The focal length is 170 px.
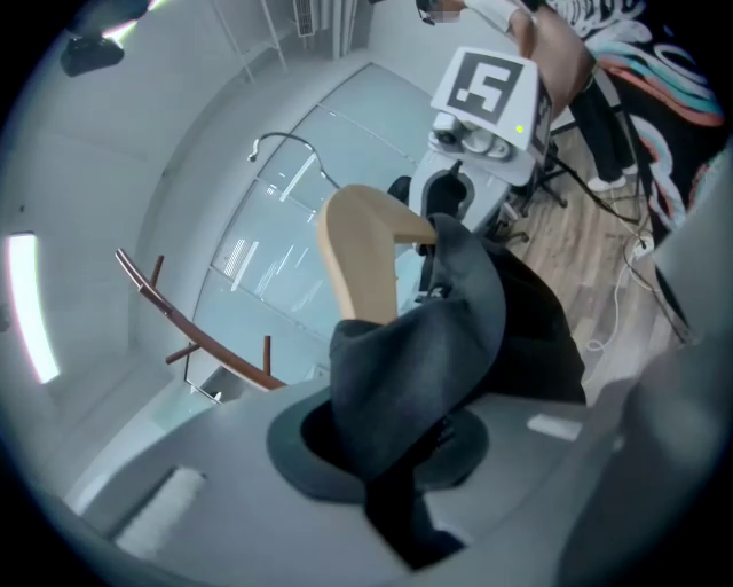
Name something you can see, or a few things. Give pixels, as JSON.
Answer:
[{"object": "hanger", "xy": [357, 265]}, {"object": "cloth", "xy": [424, 355]}]

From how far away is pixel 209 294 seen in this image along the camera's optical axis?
5.211ft

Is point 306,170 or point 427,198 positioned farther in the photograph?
point 306,170

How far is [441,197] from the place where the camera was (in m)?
0.168

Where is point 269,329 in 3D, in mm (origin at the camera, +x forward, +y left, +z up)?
(1802, 1135, -440)

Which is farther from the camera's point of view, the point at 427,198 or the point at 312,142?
the point at 312,142

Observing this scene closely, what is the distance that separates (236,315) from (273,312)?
47.4 centimetres

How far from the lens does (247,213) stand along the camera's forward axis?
1.489m

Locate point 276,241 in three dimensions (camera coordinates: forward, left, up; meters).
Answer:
(1.613, 0.943, 0.511)

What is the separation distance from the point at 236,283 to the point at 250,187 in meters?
1.036

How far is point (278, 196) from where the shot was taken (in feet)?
4.946

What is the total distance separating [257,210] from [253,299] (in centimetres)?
95.1

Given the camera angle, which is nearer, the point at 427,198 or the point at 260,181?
the point at 427,198

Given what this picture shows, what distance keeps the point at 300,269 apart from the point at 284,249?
27.0 centimetres

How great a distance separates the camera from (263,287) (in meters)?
1.690

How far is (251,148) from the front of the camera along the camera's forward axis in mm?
1290

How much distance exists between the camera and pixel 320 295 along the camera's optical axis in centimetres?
180.0

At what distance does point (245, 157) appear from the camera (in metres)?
1.306
